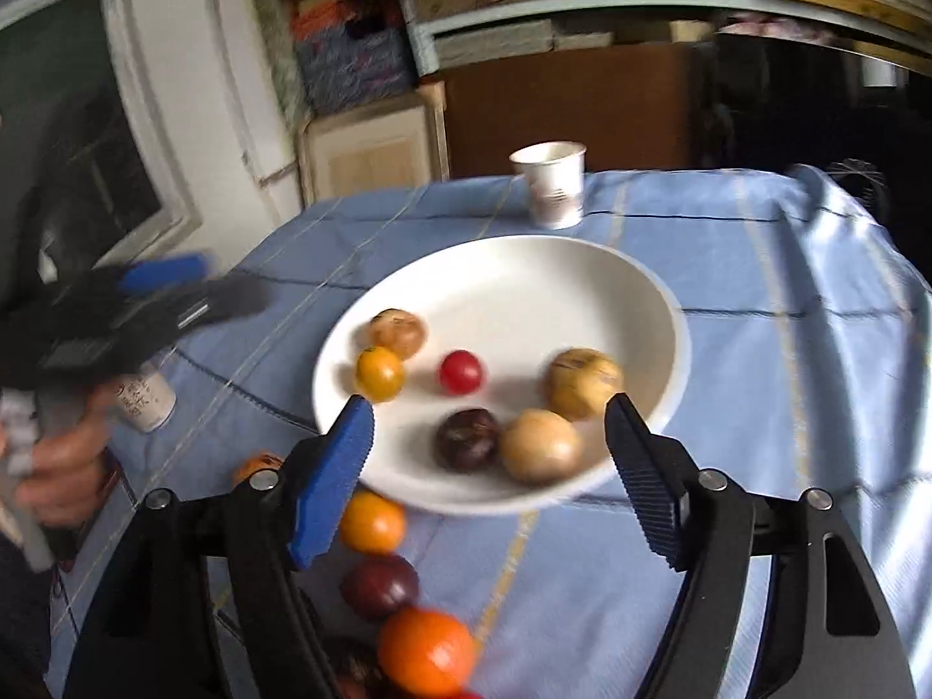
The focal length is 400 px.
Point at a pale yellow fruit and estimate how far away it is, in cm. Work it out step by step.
Pixel: (584, 377)
Edges: (545, 384), (623, 384)
Span in the image = 623 - 545 = 78 px
Physical span ≈ 4.5 cm
Distance from the camera = focal length * physical span / span in the image = 400 * 4.5 / 78 = 23.1 cm
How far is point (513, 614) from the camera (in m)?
0.153
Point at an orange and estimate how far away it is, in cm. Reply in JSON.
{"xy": [374, 521], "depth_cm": 17.7}
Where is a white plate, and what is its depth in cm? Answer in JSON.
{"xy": [515, 301], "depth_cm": 34.4}
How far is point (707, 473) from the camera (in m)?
0.073
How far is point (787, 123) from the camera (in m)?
0.813
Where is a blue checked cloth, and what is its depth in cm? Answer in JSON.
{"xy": [830, 374], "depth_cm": 19.9}
